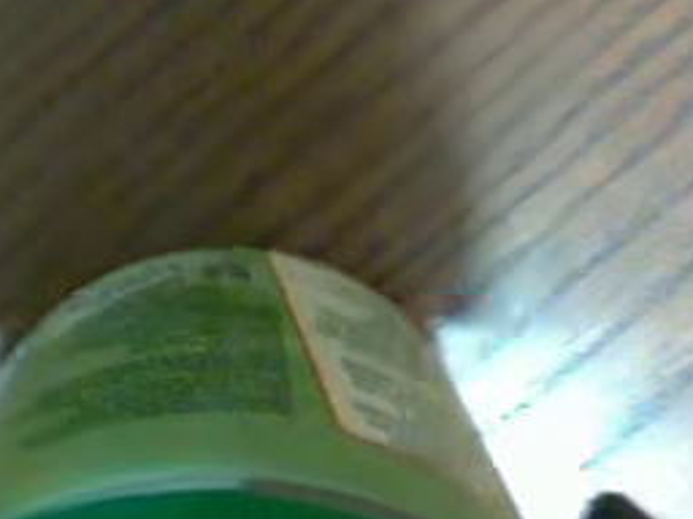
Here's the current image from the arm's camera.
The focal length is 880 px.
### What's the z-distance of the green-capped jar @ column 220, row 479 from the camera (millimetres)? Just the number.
68

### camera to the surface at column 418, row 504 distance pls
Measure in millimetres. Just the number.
74

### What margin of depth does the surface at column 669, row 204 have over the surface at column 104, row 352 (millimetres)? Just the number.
31

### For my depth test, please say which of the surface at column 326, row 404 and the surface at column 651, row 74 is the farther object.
surface at column 651, row 74

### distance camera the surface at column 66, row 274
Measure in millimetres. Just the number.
116

